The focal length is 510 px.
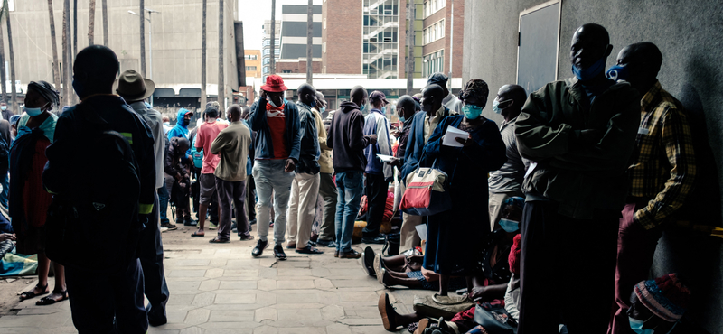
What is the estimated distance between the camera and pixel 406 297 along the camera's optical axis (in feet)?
15.6

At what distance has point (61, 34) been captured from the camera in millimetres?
46531

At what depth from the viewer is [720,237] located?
10.2 feet

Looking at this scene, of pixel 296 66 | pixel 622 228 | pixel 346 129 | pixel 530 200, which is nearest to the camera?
pixel 530 200

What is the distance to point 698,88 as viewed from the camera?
3346mm

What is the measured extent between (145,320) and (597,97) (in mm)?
2973

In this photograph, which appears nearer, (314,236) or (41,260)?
(41,260)

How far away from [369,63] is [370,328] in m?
59.3

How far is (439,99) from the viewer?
4723 mm

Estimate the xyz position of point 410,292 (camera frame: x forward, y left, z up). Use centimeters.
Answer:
(490, -48, -121)

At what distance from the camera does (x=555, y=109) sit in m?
2.84

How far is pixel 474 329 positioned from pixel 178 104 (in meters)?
43.8

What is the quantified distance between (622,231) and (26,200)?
4.77 meters

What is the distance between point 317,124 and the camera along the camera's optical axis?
23.8 ft

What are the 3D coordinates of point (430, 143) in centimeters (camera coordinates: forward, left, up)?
(435, -60, 20)

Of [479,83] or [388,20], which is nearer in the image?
[479,83]

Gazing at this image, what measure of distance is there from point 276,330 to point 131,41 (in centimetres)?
4603

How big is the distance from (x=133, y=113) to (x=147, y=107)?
120cm

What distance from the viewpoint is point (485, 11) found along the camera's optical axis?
8.41 meters

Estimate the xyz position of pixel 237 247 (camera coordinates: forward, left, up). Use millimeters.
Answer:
(7086, 1743, -1135)

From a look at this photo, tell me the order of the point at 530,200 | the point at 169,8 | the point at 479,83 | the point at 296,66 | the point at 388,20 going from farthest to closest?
the point at 296,66
the point at 388,20
the point at 169,8
the point at 479,83
the point at 530,200

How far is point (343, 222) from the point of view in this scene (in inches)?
256

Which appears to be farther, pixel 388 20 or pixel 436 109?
pixel 388 20
